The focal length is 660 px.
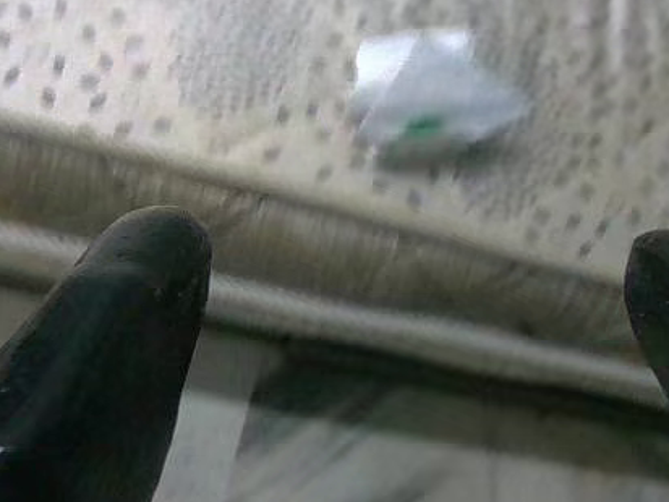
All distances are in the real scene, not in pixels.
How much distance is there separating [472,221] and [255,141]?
0.380ft

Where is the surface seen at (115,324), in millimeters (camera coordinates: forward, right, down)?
(70, -22, 8)

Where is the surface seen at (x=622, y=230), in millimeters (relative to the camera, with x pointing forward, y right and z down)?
(336, 151, -10)

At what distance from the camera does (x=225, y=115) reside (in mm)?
331

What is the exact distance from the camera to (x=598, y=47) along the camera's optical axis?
360mm

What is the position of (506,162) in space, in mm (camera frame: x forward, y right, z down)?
(338, 90, -46)

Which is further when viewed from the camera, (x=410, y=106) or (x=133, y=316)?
(x=410, y=106)

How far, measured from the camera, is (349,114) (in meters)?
0.34

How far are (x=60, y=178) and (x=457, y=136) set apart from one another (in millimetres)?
196

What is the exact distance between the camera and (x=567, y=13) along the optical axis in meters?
0.36

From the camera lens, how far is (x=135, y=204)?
13.08 inches

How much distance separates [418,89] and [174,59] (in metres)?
0.13

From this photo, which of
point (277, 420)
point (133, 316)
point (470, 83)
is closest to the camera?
point (133, 316)

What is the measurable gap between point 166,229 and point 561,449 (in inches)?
30.50

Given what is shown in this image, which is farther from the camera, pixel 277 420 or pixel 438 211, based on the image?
pixel 277 420

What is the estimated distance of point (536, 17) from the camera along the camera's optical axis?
1.183 feet

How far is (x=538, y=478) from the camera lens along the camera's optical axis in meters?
0.76

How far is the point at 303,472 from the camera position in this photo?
28.11 inches

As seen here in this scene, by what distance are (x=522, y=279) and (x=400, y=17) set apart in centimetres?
15.6

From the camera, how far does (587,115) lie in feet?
1.15

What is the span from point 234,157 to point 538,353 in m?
0.20

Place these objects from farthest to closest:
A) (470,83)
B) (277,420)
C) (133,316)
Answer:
(277,420) → (470,83) → (133,316)
